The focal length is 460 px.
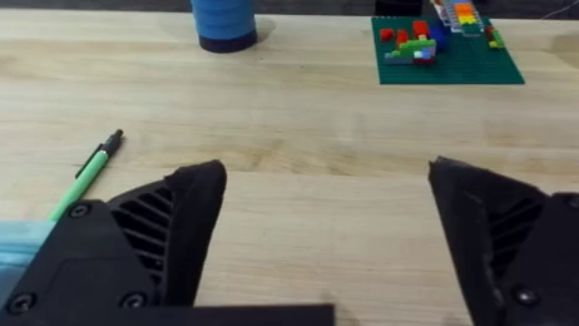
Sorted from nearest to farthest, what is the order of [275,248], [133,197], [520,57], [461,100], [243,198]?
[133,197] → [275,248] → [243,198] → [461,100] → [520,57]

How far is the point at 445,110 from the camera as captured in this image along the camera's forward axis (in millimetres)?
458

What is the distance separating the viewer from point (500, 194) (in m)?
0.14

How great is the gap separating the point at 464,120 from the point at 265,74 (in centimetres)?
22.6

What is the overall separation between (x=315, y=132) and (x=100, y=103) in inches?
9.19

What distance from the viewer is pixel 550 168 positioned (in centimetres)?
38.9

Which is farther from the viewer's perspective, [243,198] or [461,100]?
[461,100]

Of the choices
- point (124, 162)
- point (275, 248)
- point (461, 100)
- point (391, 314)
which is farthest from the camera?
point (461, 100)

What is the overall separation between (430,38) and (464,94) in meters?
0.09

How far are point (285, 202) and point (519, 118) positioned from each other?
25.4cm

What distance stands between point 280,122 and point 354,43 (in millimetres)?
183

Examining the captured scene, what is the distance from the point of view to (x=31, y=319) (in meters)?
0.11

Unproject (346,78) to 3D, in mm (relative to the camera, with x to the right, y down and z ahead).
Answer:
(65, -96, 513)

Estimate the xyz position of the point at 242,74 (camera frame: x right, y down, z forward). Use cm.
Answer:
(-5.4, -10.2, 52.8)

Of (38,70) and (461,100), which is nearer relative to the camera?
(461,100)

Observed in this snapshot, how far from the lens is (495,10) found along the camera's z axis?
2531 millimetres

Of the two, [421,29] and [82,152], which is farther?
[421,29]

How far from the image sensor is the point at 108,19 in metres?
0.65

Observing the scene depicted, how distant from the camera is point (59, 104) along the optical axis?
0.50 meters

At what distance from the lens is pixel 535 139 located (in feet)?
1.37

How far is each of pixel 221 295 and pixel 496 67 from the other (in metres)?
0.40

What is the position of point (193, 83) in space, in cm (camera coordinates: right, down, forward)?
(-10.7, -9.0, 51.9)

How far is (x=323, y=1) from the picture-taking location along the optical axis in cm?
274.3
